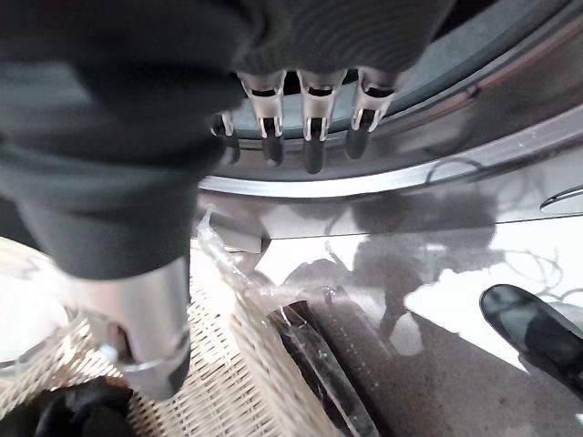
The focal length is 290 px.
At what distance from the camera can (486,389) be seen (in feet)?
1.508

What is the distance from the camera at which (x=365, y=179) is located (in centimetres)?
28.3

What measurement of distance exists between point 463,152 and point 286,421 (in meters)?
0.243

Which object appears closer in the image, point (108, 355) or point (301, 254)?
point (108, 355)

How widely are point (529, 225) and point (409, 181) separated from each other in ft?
1.214

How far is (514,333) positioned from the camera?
43.0cm

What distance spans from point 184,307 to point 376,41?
80 millimetres

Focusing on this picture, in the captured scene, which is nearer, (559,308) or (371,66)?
(371,66)

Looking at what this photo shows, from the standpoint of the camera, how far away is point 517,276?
480mm

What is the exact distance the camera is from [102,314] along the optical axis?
0.067m

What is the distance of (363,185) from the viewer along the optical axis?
0.941 ft

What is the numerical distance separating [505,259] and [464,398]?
23.9 centimetres

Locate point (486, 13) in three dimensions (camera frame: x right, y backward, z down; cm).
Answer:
(11.4, -15.5, -11.9)

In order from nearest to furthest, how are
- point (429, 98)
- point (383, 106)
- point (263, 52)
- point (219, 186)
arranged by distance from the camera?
point (263, 52)
point (383, 106)
point (429, 98)
point (219, 186)

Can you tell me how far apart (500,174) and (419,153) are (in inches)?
2.86

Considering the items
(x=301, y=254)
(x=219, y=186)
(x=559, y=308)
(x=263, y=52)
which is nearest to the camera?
(x=263, y=52)

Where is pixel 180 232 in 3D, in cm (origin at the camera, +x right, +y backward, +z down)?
(-2.3, -6.7, 0.0)

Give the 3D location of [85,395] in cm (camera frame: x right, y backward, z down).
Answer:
(-14.3, -21.5, 12.2)

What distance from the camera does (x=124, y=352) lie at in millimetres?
73

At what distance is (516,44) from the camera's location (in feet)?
0.507

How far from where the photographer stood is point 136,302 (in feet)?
0.222

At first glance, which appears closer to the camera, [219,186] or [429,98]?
[429,98]

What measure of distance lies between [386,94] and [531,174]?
215 mm
